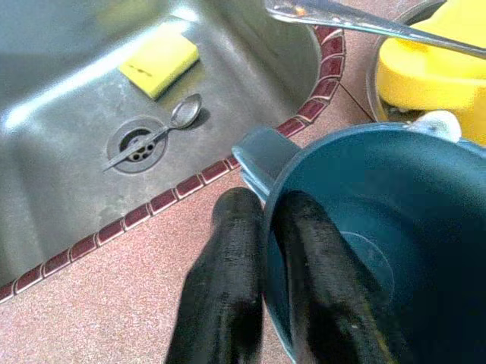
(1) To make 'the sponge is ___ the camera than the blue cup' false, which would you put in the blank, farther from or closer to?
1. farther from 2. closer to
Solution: 2
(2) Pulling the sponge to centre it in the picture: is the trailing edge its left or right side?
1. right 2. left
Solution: 2
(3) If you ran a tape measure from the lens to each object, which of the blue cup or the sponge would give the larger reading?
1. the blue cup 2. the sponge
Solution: 2
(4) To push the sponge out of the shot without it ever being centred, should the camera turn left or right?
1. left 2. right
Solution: 2
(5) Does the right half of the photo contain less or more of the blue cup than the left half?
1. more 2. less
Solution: 1
